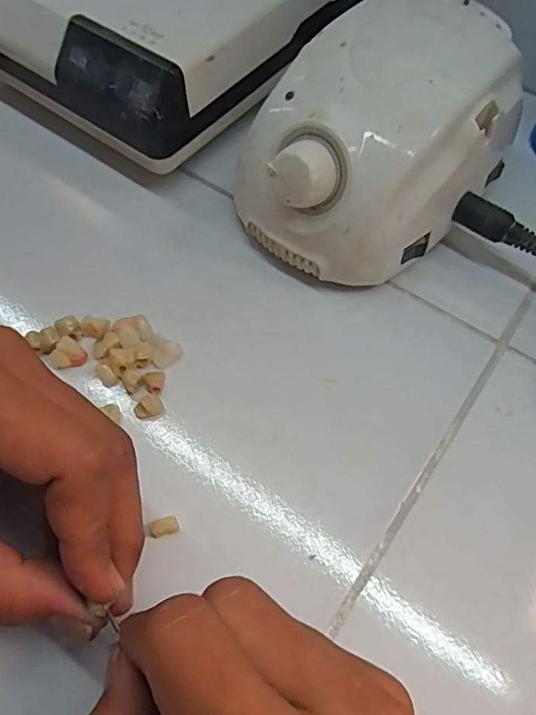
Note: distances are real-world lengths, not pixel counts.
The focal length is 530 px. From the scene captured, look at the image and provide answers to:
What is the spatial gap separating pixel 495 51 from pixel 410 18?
0.044 m

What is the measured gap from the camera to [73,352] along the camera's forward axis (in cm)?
25.6

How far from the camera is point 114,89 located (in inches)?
10.85

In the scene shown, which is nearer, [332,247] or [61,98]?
[332,247]

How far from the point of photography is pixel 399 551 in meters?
0.694

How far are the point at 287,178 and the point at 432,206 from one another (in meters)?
0.070

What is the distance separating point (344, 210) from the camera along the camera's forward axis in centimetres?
24.5

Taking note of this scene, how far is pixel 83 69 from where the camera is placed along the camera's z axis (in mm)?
281

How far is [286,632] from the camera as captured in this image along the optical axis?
14.9cm

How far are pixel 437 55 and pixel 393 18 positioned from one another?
0.033 metres

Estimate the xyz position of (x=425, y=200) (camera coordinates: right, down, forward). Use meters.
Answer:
(0.072, -0.072, 0.244)

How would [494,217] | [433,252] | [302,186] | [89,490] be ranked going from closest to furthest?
[89,490], [302,186], [494,217], [433,252]

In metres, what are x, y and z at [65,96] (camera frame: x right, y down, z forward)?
(-0.113, -0.147, 0.299)

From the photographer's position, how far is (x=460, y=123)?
23.9cm

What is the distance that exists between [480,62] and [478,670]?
518 mm

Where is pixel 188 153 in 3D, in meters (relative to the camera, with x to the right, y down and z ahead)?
(-0.045, -0.116, 0.303)

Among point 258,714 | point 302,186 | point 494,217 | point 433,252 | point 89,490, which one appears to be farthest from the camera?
point 433,252

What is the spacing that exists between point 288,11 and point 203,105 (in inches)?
3.00

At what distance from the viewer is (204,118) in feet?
0.965

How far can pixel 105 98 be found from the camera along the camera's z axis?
11.07 inches

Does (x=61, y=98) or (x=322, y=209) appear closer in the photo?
(x=322, y=209)

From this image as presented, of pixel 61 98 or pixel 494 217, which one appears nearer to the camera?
pixel 494 217

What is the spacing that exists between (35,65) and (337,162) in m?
0.185
